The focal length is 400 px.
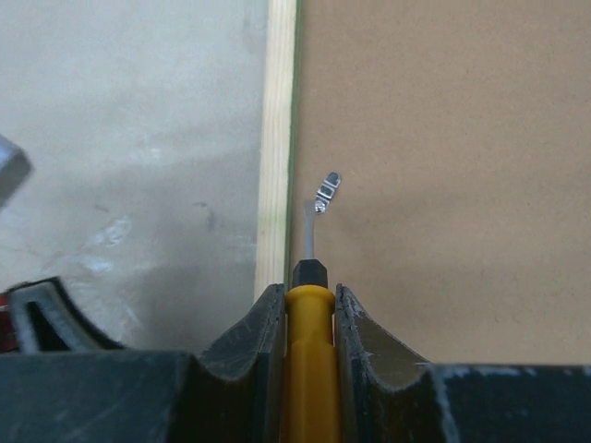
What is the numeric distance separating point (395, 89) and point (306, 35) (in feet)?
0.19

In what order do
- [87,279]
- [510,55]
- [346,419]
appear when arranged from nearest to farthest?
[346,419] < [510,55] < [87,279]

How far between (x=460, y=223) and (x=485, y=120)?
54mm

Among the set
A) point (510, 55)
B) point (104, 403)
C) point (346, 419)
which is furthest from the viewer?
point (510, 55)

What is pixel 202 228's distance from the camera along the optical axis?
0.23 meters

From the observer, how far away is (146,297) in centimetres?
23.8

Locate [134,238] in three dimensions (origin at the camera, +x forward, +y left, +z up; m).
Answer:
(0.243, 0.095, -0.010)

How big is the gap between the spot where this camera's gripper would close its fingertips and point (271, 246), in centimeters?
6.2

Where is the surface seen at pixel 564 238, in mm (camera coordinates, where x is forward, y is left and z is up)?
(184, -129, -8)

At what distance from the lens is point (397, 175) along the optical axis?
0.667 ft

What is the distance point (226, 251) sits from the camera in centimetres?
23.0

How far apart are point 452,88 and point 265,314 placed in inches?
6.21

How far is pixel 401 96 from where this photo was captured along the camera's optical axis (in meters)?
0.21

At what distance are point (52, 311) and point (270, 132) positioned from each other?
12.7cm

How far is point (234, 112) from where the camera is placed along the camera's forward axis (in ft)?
0.77

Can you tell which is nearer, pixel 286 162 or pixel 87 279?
pixel 286 162

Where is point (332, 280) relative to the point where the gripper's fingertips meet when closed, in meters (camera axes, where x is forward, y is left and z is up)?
(0.059, -0.013, -0.002)

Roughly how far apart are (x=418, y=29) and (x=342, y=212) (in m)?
0.10

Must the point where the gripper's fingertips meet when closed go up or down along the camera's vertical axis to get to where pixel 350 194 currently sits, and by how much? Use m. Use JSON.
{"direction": "up", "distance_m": 0.042}

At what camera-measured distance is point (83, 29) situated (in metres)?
0.26

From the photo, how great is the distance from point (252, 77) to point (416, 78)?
9.2 centimetres

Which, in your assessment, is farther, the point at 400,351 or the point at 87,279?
the point at 87,279

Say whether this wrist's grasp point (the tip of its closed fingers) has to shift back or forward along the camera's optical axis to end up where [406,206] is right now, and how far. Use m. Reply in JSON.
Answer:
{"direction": "forward", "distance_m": 0.054}

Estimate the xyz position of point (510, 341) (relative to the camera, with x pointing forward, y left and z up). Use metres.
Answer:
(0.185, -0.103, -0.058)

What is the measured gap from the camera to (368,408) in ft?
0.17

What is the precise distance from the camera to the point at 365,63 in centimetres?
21.1
